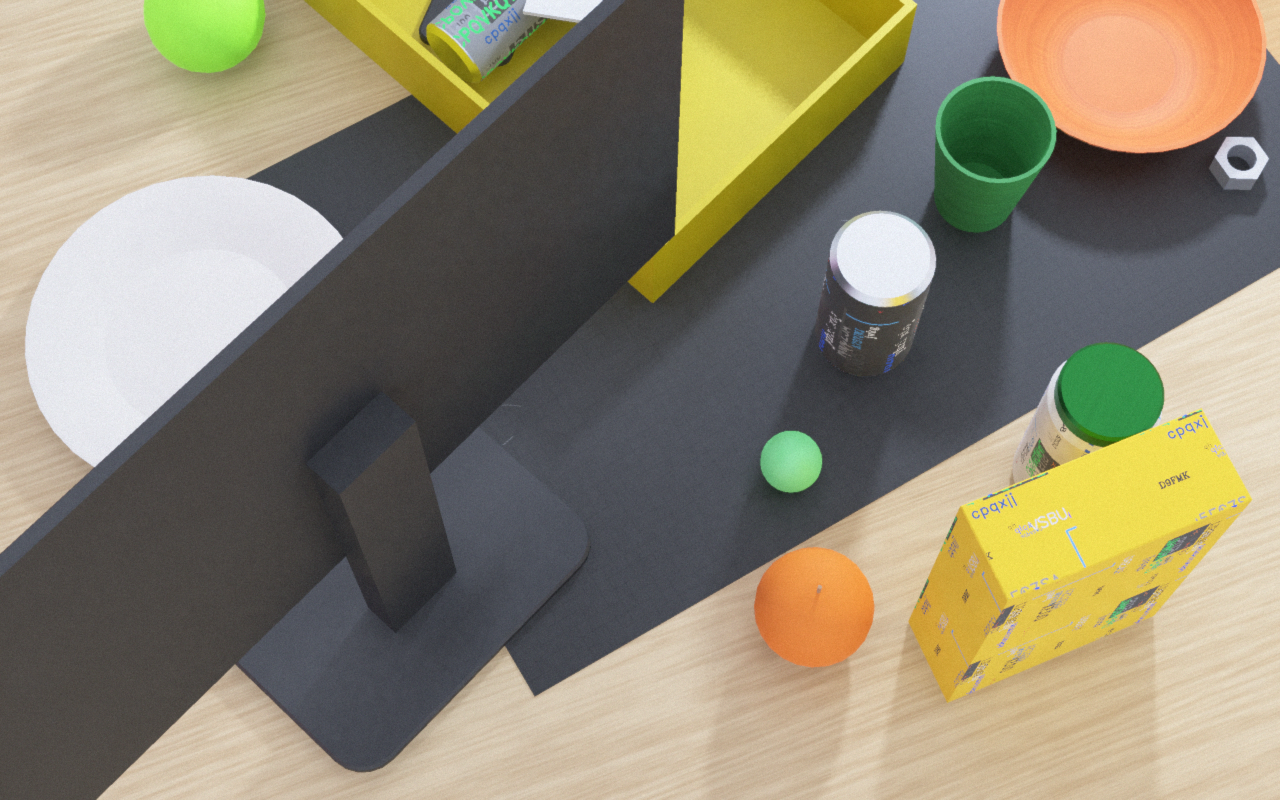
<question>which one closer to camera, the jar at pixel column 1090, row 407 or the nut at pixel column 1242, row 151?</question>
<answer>I'd say the jar.</answer>
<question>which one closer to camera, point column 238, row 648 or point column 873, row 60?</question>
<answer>I'd say point column 238, row 648.</answer>
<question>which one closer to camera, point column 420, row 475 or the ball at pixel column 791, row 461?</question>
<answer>I'd say point column 420, row 475.</answer>
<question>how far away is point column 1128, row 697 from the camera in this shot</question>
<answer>Approximately 1.32 m.</answer>
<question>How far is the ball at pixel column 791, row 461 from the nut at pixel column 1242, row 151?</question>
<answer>It comes to 0.40 m.</answer>
